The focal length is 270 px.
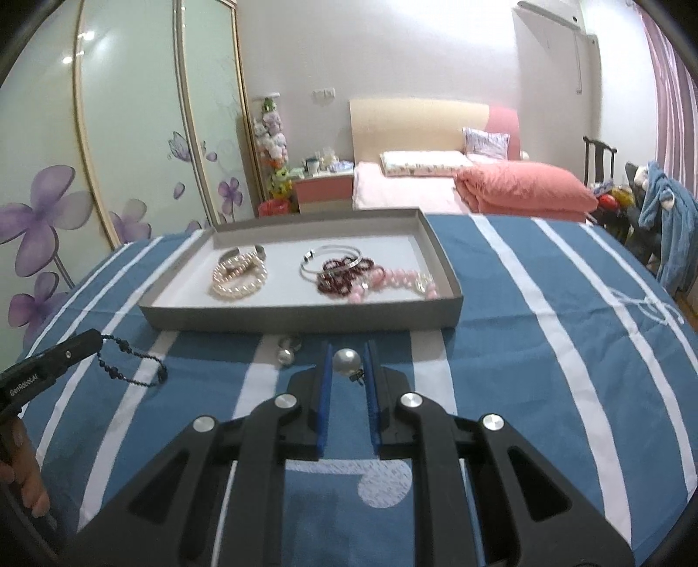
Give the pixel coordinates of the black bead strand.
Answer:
(131, 364)

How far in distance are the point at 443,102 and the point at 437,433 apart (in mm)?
2334

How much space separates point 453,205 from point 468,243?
104.5cm

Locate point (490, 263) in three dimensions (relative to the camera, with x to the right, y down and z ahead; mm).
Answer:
(174, -26, 293)

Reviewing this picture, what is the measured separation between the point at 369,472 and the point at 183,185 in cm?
159.9

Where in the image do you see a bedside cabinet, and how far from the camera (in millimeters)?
(324, 192), 1940 millimeters

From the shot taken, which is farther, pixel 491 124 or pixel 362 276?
pixel 491 124

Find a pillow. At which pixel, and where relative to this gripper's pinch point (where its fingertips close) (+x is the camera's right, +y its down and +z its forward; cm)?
[425, 158], offset (56.6, -94.9, 160.7)

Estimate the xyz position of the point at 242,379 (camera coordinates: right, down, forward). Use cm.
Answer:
(-8.4, 7.6, 19.3)

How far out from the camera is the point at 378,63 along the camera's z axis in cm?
159.1

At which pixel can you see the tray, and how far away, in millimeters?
(306, 316), 213 millimeters

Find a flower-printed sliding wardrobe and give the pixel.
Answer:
(109,144)

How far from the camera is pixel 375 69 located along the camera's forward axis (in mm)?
1622

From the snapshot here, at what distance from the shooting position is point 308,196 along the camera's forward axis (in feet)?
6.458

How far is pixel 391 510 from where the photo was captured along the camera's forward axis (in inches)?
4.26

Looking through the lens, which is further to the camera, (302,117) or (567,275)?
(302,117)

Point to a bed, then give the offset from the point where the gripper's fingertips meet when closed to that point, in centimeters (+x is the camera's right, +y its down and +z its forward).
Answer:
(419, 183), offset (44.6, -66.4, 142.3)

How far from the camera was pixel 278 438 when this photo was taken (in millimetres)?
63

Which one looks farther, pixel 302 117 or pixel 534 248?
pixel 302 117

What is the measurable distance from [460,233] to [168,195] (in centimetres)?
139.4

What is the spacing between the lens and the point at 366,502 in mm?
114

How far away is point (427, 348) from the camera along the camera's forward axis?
20.4 cm

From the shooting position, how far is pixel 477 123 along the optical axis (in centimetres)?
173.1
